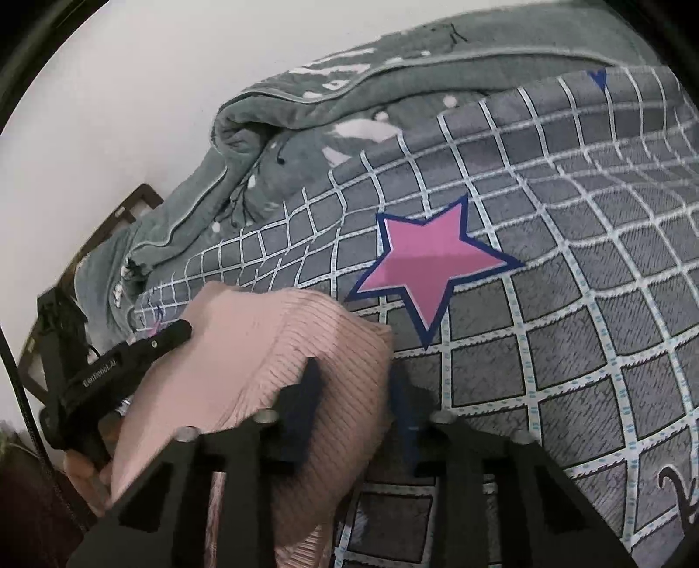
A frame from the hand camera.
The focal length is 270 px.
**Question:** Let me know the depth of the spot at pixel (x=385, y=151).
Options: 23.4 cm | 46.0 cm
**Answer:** 23.4 cm

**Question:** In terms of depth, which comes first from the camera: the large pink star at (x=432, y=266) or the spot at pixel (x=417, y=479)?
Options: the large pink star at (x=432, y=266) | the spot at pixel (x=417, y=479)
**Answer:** the spot at pixel (x=417, y=479)

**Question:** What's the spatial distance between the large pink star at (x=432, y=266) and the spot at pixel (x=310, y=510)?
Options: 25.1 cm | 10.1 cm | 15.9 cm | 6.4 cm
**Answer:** 15.9 cm

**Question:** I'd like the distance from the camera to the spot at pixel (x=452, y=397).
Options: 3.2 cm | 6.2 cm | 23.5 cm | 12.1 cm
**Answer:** 12.1 cm

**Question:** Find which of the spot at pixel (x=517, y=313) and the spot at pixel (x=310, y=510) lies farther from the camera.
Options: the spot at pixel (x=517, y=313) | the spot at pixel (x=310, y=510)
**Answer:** the spot at pixel (x=517, y=313)

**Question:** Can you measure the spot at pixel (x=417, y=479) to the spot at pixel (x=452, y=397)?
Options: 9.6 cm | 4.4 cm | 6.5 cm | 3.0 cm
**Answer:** 4.4 cm

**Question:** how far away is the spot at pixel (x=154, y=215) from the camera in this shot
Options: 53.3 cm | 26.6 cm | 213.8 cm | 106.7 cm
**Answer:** 53.3 cm

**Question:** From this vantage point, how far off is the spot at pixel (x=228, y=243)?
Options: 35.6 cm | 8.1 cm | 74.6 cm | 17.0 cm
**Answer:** 35.6 cm

